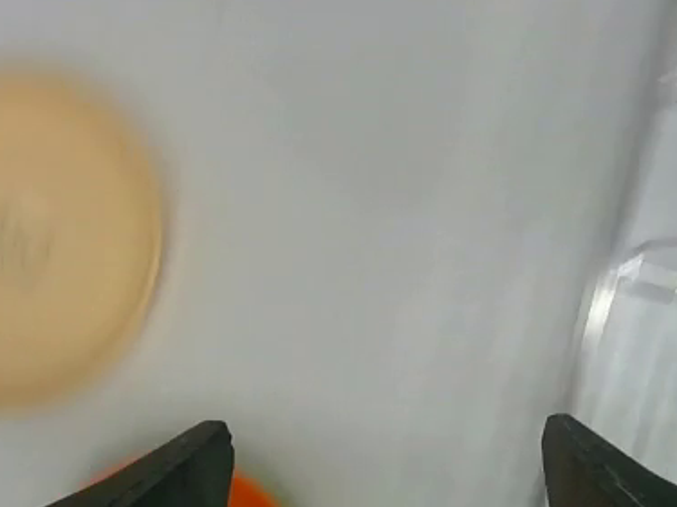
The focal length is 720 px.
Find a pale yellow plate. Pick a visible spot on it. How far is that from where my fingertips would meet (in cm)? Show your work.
Where the fingertips would meet: at (386, 431), depth: about 14.9 cm
Pale yellow plate: at (0, 221), depth: about 43.9 cm
Ahead = object depth - fingertip depth = 43.9 - 14.9 = 29.0 cm
Right of the fingertips: about -24.9 cm
Down from the fingertips: about -9.3 cm
Straight-line distance = sqrt(ahead^2 + right^2 + down^2) = sqrt(29.0^2 + (-24.9)^2 + (-9.3)^2) = 39.3 cm
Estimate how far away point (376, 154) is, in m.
0.428
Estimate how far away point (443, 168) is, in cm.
42.4
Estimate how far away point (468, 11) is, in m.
0.430
